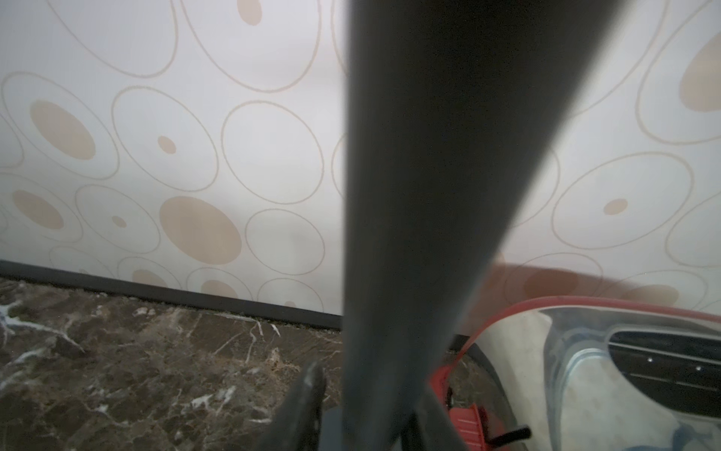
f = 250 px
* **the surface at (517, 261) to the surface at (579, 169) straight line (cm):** 11
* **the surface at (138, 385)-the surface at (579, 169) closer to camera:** surface at (579, 169)
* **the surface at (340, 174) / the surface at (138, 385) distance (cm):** 31
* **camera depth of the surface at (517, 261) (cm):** 29
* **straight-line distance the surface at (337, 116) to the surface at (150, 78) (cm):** 17
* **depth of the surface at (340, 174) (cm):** 26
